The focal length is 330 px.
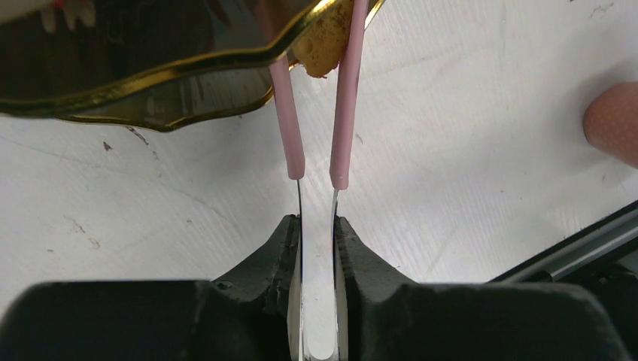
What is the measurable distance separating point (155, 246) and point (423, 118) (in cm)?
18.4

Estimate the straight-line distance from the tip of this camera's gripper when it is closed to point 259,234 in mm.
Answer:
74

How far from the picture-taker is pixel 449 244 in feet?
0.814

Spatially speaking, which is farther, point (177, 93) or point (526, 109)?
point (526, 109)

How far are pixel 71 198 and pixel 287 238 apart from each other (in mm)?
144

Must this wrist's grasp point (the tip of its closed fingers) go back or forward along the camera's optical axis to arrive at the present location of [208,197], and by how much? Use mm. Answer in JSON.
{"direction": "forward", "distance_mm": 45}

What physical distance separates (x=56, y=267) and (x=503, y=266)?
31.8 cm

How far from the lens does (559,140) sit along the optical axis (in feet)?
0.770

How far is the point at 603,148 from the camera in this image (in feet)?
0.746

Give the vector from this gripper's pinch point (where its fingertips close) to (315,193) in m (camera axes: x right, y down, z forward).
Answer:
(-0.004, -0.012, 0.059)

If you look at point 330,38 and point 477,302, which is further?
point 330,38

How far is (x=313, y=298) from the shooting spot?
0.239m

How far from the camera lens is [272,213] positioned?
207mm

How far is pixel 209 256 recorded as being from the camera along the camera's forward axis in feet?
0.686

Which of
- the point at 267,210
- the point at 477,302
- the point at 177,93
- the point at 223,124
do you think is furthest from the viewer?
the point at 267,210

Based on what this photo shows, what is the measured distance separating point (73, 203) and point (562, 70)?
0.312 metres

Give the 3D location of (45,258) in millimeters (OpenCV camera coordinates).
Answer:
(-161, 43, 187)

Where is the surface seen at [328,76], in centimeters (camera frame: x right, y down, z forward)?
(0.3, -6.1, 18.4)

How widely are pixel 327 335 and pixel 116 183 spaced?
0.185 metres

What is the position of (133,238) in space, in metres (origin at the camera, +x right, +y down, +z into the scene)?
(-0.114, 0.032, 0.194)

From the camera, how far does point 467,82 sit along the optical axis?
203 mm

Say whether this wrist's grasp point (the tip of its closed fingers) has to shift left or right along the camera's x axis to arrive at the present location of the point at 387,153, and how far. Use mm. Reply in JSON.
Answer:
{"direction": "right", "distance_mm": 43}

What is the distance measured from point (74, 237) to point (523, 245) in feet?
1.045

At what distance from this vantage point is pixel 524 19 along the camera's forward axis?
19.6 cm

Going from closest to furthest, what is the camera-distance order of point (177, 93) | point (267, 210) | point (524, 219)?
point (177, 93) < point (267, 210) < point (524, 219)

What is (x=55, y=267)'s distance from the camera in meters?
0.190

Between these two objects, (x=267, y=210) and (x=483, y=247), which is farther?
(x=483, y=247)
